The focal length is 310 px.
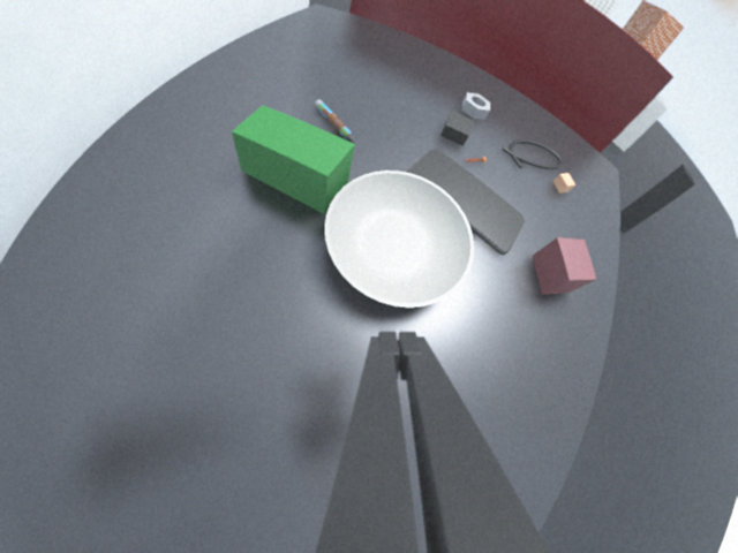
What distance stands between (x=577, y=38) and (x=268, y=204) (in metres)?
0.698

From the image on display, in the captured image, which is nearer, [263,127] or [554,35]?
[263,127]

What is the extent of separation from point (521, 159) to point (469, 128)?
92 mm

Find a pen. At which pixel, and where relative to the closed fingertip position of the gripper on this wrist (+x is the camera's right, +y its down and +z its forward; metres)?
(334, 121), offset (-0.051, -0.211, 0.219)

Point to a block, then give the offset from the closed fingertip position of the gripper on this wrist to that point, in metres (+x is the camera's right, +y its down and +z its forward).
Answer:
(293, 157), offset (-0.075, -0.127, 0.128)

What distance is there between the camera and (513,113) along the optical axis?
1.406 feet

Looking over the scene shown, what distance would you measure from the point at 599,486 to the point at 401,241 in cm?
143.1

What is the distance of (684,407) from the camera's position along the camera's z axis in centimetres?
103.4

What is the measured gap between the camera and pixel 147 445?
19.1 centimetres

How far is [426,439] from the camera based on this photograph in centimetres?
6.0

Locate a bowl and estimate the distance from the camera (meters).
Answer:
(399, 239), 0.296 meters

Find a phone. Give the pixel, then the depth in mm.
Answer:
[473, 199], 326 mm

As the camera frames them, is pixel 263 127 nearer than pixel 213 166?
Yes

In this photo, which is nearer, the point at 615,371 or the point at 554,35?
the point at 554,35

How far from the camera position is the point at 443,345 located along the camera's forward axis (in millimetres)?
270

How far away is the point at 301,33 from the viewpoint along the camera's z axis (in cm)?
42.4

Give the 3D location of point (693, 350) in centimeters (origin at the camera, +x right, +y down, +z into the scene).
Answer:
(218.6, 50.1, 119.3)

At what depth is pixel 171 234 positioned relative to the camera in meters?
0.262

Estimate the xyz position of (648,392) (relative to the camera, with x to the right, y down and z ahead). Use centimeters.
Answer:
(141.9, 58.8, 102.3)

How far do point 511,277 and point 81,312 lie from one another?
45.9 cm

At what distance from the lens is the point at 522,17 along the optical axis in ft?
1.428
